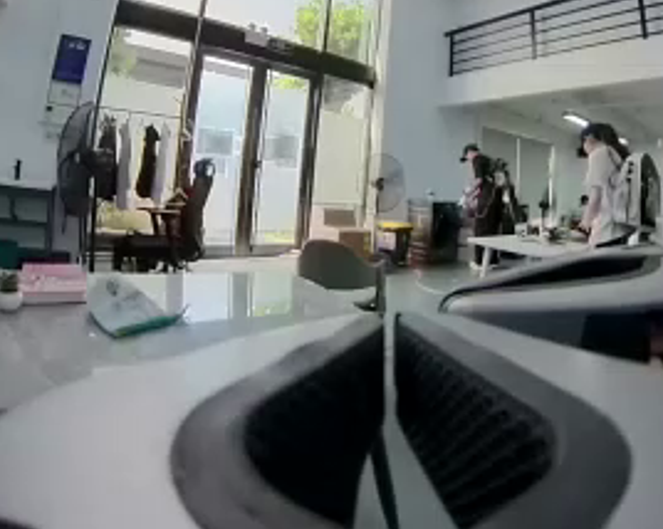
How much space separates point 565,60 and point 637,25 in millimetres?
992

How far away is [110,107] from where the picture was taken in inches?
128.20

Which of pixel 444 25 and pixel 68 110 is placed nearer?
pixel 68 110

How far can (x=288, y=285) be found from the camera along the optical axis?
48.04 inches

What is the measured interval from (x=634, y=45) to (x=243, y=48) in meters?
4.651

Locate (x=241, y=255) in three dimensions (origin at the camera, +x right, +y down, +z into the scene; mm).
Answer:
(-1057, -80, 4480)

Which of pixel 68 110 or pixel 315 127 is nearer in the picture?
pixel 68 110

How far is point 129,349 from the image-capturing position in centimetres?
70.8

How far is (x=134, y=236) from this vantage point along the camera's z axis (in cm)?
311.3

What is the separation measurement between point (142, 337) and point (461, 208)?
4757 mm

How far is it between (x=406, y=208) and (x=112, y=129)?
11.919 ft

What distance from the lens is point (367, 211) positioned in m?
4.947

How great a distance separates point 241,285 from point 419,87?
4701mm

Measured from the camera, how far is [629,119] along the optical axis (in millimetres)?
4226

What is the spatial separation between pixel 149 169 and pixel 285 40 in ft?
7.446

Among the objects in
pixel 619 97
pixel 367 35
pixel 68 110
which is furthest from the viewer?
pixel 367 35

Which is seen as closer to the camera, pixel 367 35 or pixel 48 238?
pixel 48 238

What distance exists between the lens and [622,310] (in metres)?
0.102

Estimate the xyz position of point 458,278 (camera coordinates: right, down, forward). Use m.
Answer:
(1.466, 0.204, 4.302)

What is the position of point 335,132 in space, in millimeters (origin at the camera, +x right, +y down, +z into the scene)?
(24, -1711, 4667)

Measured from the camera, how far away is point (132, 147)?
10.831 feet

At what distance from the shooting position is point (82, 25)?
2698 millimetres

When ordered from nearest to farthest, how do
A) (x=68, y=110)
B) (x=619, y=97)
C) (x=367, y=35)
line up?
(x=68, y=110), (x=619, y=97), (x=367, y=35)
